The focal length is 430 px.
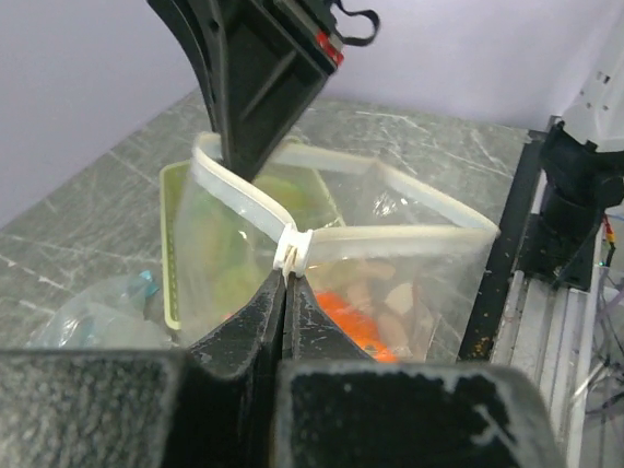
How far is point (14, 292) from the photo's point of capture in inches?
22.73

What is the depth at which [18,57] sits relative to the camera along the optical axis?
629mm

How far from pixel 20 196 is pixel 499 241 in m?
0.750

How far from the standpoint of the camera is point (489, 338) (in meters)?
0.477

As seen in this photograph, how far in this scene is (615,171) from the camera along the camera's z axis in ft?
1.473

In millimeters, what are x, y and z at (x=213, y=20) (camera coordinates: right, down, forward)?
(-49, -108, 212)

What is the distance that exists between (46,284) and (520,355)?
0.603 metres

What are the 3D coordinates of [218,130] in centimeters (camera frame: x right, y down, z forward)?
(-5.0, -5.5, 22.8)

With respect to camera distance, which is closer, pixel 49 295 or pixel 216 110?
pixel 216 110

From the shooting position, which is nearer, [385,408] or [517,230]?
[385,408]

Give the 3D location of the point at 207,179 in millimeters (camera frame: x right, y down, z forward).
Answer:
(-47, -24, 191)

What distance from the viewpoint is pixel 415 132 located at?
769mm

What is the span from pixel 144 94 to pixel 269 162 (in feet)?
2.395

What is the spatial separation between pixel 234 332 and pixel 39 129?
766 millimetres

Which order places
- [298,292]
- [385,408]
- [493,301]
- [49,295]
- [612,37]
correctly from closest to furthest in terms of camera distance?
[385,408], [298,292], [612,37], [493,301], [49,295]

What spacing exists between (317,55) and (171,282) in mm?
318

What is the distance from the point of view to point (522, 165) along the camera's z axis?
67.8cm

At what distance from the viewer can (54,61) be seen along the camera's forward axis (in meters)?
0.679

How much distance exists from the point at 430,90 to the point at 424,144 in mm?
163

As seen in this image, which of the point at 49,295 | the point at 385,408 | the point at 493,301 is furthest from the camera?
the point at 49,295

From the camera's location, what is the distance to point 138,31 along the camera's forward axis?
31.52 inches

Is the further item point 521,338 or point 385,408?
point 521,338

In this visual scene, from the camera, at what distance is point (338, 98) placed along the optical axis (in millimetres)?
883
